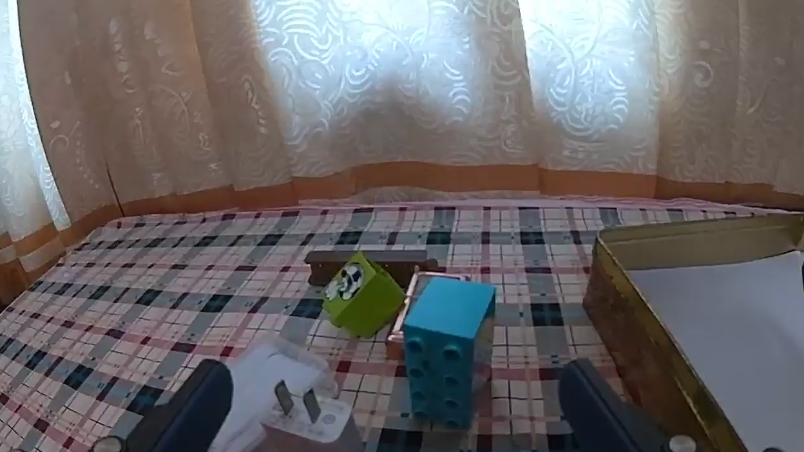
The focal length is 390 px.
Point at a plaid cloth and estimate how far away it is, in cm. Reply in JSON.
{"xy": [149, 297], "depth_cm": 31.2}
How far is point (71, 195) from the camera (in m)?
0.47
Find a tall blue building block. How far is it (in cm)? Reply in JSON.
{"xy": [449, 326], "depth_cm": 15.7}
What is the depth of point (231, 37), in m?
0.34
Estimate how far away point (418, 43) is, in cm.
35.9
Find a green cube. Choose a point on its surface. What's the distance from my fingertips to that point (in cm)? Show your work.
Where the fingertips would meet: at (392, 353), depth ~ 13.1 cm
Green cube: at (364, 297), depth ~ 23.2 cm
Ahead = object depth - fingertip depth = 23.2 - 13.1 = 10.1 cm
Right of the fingertips ~ -1.7 cm
Down from the fingertips ~ -0.7 cm
Straight-line distance = sqrt(ahead**2 + right**2 + down**2) = sqrt(10.1**2 + (-1.7)**2 + (-0.7)**2) = 10.3 cm
